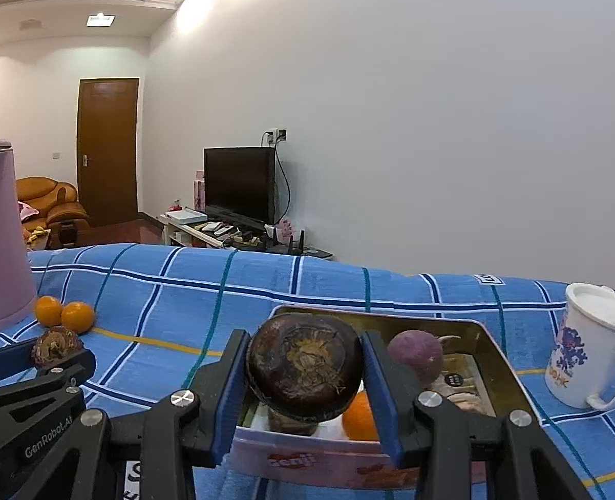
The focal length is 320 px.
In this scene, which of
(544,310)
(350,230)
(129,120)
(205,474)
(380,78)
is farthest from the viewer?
(129,120)

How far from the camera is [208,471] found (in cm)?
15.4

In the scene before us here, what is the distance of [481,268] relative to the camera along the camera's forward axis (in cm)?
110.8

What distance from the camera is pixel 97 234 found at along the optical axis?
327.5cm

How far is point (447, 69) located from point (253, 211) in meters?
1.314

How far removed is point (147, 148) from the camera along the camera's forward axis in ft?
11.648

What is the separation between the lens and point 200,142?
248.7 cm

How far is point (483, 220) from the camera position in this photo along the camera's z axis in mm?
1076

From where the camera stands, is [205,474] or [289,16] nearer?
[205,474]

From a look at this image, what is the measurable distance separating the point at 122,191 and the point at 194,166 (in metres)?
1.945

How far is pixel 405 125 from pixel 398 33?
46.2 centimetres

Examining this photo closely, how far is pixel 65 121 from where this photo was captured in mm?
2944

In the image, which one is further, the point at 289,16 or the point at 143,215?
the point at 143,215

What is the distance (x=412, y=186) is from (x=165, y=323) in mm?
1193

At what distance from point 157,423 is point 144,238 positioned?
3.685 metres

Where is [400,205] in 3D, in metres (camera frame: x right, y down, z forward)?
(0.408, -0.195, 1.328)

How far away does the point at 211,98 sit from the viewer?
90.25 inches

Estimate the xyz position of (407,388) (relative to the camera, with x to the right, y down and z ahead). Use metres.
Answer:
(0.028, 0.038, 0.078)

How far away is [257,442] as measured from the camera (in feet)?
0.479

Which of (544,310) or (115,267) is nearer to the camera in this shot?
(544,310)

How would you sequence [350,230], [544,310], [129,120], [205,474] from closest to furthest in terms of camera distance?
[205,474], [544,310], [350,230], [129,120]

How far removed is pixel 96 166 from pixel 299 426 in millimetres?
4468

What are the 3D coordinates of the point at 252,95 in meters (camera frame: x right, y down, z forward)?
(-0.365, -1.042, 1.919)
